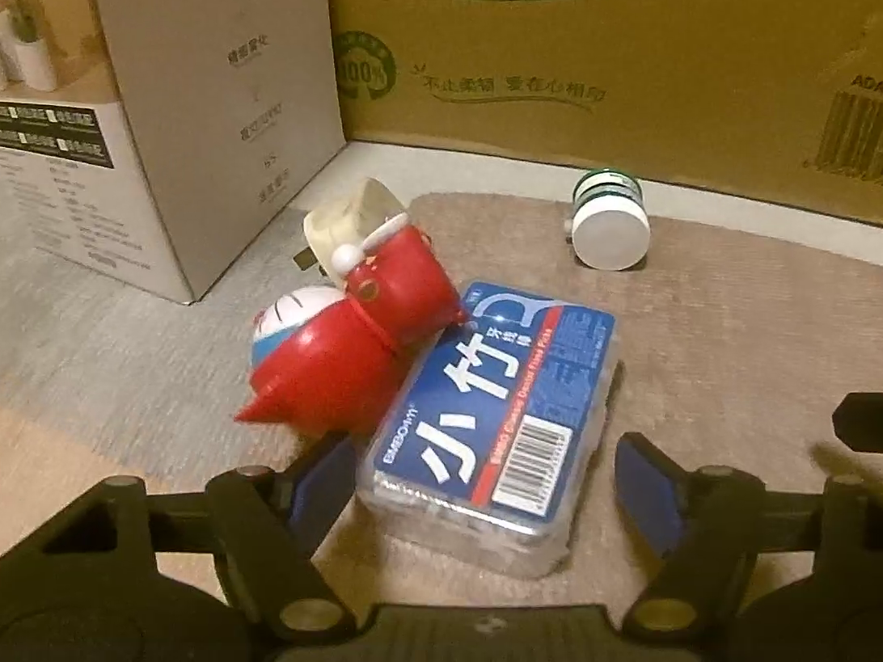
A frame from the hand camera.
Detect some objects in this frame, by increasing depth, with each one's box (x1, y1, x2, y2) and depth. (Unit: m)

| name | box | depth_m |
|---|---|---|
| blue milk carton box | [358, 281, 616, 578] | 0.146 |
| red cartoon figurine | [236, 213, 466, 434] | 0.149 |
| small white-capped bottle | [566, 168, 650, 271] | 0.227 |

